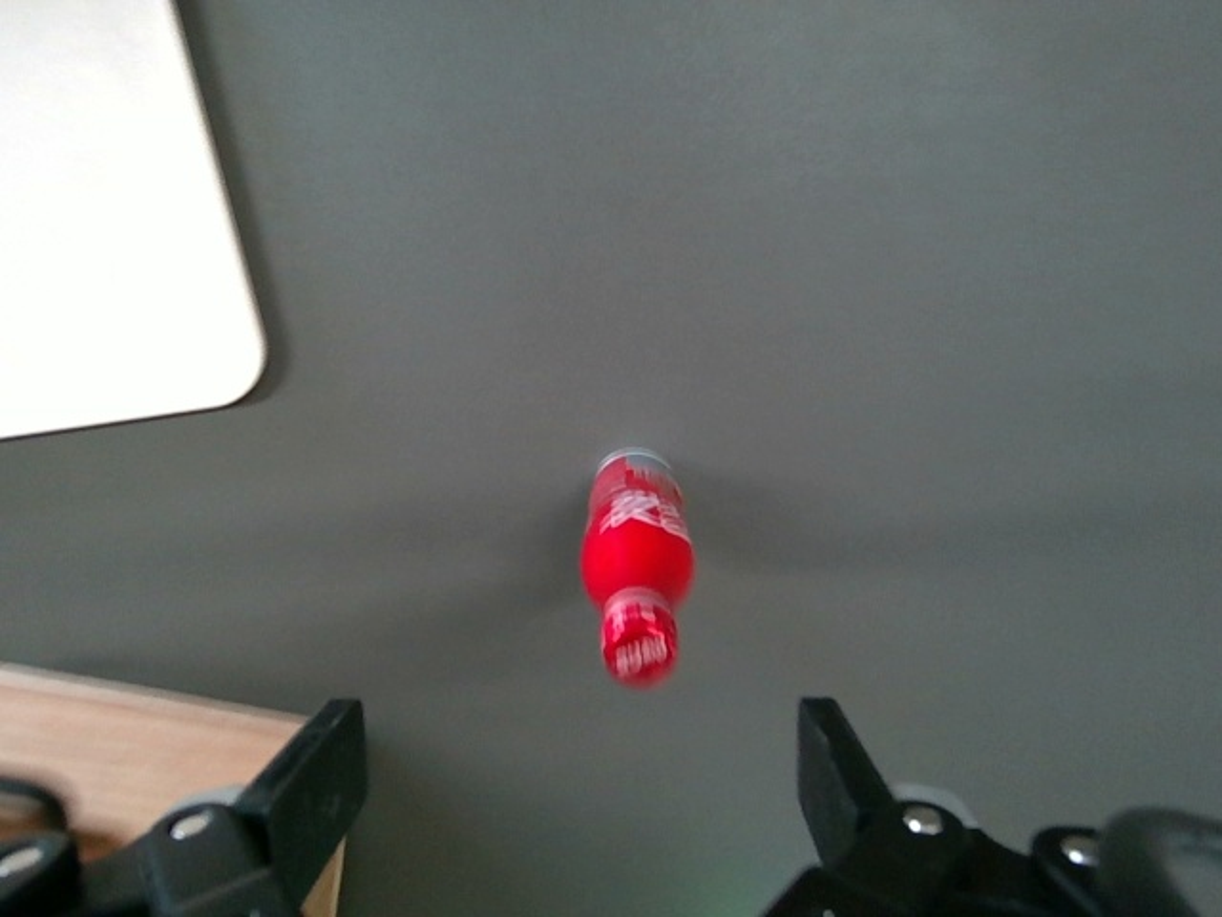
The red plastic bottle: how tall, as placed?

approximately 0.176 m

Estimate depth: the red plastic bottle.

approximately 0.298 m

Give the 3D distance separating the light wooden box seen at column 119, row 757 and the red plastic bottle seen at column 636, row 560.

approximately 0.335 m

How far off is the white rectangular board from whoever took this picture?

approximately 0.399 m

